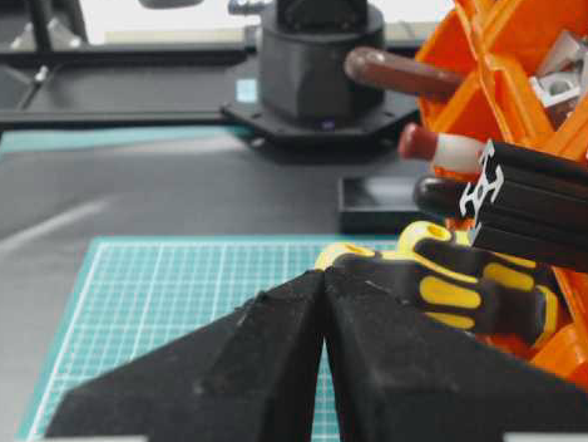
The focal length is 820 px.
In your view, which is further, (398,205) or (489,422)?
(398,205)

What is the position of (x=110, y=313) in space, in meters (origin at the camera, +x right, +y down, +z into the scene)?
(-0.122, 0.061, 0.543)

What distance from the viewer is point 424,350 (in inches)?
3.89

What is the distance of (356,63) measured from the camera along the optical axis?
0.48m

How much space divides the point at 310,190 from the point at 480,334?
1.136 feet

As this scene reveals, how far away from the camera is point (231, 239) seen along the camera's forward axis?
60.0 centimetres

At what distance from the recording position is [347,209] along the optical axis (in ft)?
1.93

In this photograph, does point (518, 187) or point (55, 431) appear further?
point (518, 187)

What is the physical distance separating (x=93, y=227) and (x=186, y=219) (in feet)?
0.23

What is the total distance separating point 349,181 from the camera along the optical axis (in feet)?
2.04

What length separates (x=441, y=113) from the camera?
0.46 meters

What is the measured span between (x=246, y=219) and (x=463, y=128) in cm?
23.4

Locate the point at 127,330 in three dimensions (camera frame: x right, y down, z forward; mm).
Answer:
(-108, 71, 529)

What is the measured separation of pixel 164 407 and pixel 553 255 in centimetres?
13.2

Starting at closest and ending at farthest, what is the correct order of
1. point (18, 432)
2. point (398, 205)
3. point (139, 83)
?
point (18, 432)
point (398, 205)
point (139, 83)

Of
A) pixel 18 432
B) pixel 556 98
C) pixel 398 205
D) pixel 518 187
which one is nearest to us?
pixel 518 187

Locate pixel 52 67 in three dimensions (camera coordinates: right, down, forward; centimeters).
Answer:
(-24.2, -15.3, 82.8)

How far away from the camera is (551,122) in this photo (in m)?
0.28

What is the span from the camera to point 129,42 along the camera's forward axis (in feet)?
2.92

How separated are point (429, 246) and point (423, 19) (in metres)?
0.63

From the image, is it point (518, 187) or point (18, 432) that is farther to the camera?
point (18, 432)

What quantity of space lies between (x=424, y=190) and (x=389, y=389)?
0.29m

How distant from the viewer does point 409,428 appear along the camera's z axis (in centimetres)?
7.8
